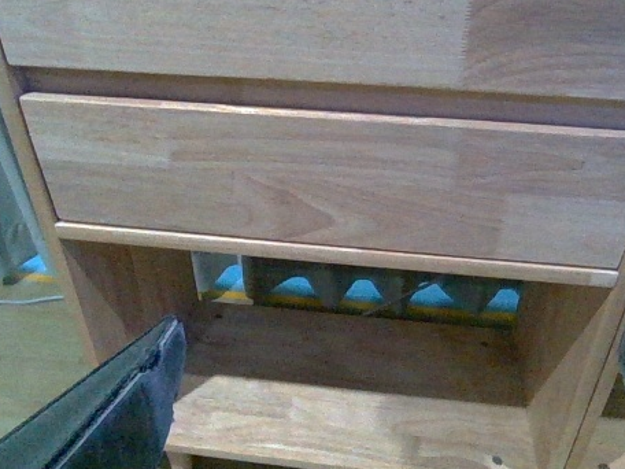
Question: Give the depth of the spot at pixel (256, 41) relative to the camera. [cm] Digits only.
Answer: 42.8

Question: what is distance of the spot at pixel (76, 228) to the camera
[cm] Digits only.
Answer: 56.9

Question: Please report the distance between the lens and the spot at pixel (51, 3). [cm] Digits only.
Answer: 44.6

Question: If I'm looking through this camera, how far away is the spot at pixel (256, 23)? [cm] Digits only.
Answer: 42.0

